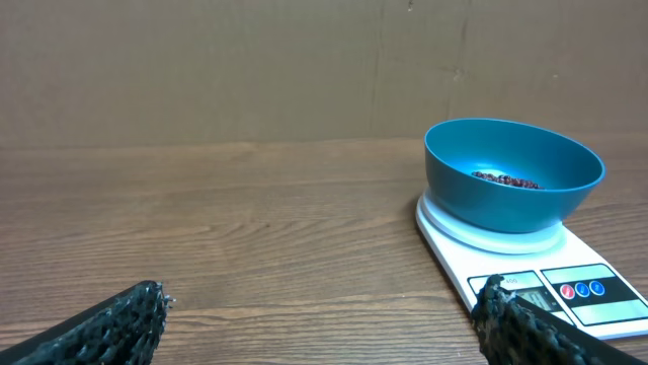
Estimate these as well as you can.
Input: tcp to the blue bowl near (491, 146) along the approach axis, how far
Output: It's 12.7 inches.
Input: Please find the distance between the scale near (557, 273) and the gripper's fingertips.
Output: That's about 11.6 inches.
Input: Estimate how far the blue bowl sits to the left or right of the gripper tips.
Output: That's 8.3 inches right.
